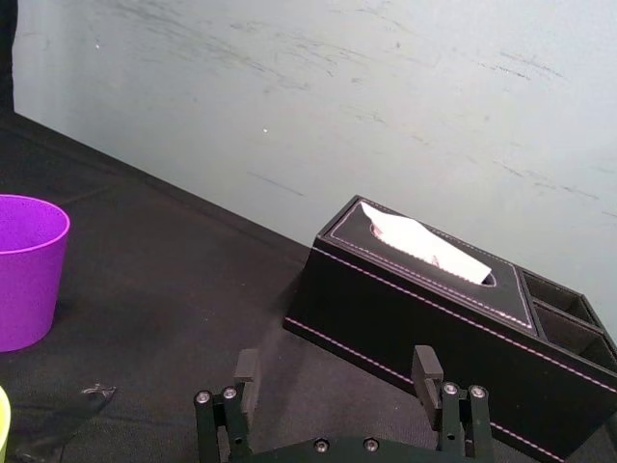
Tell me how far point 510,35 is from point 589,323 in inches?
16.70

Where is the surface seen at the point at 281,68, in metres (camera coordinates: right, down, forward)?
(-0.052, -0.294, 0.656)

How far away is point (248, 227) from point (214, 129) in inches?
14.20

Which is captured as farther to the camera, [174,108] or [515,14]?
[174,108]

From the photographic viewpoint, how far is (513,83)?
1.809 ft

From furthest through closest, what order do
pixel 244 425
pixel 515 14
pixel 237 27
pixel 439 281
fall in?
1. pixel 237 27
2. pixel 515 14
3. pixel 439 281
4. pixel 244 425

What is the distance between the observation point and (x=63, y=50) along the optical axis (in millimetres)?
794

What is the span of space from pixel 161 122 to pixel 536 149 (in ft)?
2.258

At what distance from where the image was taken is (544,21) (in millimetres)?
516

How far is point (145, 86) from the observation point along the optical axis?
0.760 m

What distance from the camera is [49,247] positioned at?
21.0 cm

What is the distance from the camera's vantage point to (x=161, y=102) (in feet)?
2.494

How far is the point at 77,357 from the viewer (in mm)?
246

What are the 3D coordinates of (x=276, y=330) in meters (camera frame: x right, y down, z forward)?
(-0.031, 0.080, 0.326)

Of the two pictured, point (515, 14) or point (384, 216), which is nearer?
point (384, 216)

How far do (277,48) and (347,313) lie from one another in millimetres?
524

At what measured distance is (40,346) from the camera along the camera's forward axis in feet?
0.800

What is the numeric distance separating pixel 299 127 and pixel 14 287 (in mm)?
545

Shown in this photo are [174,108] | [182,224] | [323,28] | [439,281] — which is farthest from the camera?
[174,108]

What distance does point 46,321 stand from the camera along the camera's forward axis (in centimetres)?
24.4

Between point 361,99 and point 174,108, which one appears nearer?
point 361,99

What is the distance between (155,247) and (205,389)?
170 millimetres

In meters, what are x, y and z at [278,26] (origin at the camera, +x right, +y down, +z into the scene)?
(-0.057, -0.355, 0.635)
